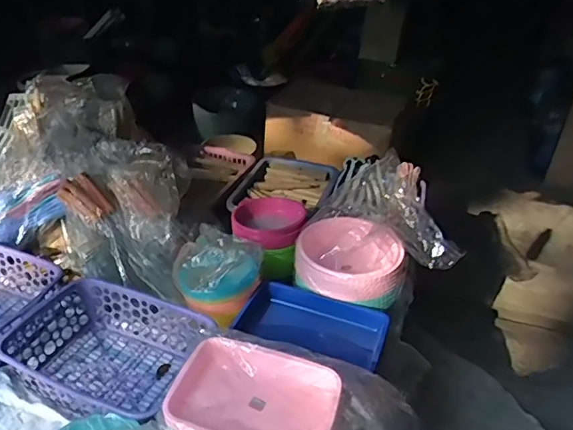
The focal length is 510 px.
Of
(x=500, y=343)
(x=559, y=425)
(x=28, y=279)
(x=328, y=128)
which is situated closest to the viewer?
(x=28, y=279)

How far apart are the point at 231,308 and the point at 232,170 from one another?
2.444 feet

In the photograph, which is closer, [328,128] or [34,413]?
[34,413]

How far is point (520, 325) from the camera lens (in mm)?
2097

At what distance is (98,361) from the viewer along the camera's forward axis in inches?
49.76

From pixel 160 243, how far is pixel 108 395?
43.0cm

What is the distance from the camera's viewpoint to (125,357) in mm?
1278

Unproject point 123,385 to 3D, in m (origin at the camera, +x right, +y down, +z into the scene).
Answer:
(-0.391, 0.408, 1.201)

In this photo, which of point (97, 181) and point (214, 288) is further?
point (97, 181)

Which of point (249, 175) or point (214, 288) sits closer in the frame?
point (214, 288)

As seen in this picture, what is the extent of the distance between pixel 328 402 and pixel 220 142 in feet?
6.302

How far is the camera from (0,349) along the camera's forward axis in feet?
3.634

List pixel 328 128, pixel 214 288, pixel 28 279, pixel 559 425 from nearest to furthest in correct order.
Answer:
1. pixel 214 288
2. pixel 28 279
3. pixel 559 425
4. pixel 328 128

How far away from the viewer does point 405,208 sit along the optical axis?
1489 millimetres

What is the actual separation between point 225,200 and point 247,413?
0.853 m

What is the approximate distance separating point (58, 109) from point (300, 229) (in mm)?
847

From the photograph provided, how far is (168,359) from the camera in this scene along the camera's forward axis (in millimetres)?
1277

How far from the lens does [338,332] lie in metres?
1.267

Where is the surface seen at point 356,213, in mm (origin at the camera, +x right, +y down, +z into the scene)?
(203, -5, 1491)

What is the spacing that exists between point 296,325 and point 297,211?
386 mm

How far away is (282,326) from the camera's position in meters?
1.274

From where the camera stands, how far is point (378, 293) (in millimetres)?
1302

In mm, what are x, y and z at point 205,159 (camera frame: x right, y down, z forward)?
(-310, -211, 1935)
